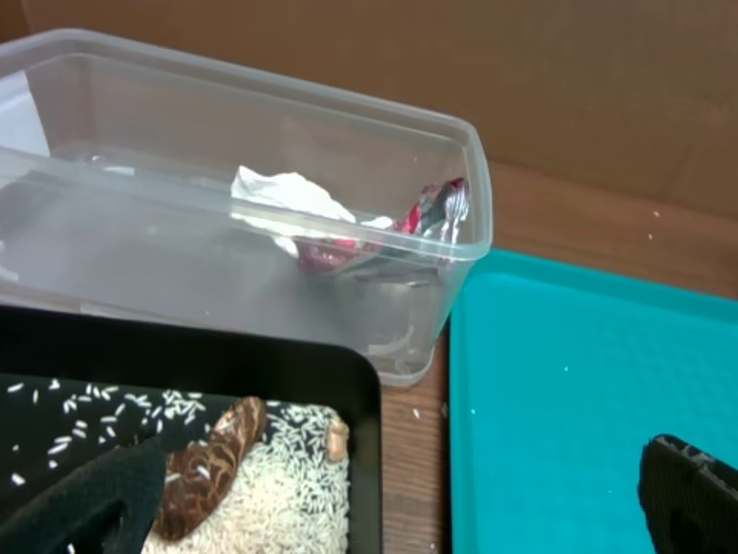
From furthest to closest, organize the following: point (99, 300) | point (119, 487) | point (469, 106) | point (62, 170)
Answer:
point (469, 106)
point (99, 300)
point (62, 170)
point (119, 487)

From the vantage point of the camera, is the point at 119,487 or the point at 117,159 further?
the point at 117,159

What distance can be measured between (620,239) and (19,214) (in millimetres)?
504

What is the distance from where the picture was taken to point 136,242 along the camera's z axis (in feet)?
0.877

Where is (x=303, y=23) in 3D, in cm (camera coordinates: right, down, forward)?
(-7.0, -27.5, 54.8)

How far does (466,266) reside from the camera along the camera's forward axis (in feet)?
0.812

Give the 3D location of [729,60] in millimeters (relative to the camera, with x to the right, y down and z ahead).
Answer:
(381, -229, 498)

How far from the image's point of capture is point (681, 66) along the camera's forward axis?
1.671 feet

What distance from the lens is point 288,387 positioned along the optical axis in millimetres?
273

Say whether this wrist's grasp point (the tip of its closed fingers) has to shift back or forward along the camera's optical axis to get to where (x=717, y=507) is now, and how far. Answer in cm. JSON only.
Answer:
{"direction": "back", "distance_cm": 2.6}

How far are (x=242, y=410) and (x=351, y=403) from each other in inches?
2.22

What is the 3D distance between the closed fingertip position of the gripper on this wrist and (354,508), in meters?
0.157

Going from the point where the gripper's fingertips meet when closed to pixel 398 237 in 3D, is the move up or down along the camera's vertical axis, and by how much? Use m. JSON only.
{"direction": "up", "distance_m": 0.053}

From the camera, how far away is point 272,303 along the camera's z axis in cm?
27.8

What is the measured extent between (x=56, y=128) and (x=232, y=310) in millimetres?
222

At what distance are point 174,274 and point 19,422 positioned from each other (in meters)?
0.098

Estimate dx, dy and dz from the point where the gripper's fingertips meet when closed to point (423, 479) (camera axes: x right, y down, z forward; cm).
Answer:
(2.3, 7.2, 16.4)

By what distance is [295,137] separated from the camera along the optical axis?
1.321 feet

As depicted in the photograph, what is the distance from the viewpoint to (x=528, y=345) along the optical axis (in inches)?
13.81

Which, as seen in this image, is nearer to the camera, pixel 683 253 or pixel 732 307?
pixel 732 307

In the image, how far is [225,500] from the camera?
9.01 inches

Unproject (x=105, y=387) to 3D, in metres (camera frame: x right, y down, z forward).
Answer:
(-0.137, 0.057, 0.268)

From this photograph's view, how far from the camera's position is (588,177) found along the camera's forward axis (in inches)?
23.59

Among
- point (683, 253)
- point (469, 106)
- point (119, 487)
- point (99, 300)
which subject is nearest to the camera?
point (119, 487)

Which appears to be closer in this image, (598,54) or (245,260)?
(245,260)

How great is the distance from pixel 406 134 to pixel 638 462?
276mm

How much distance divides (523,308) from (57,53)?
0.386 metres
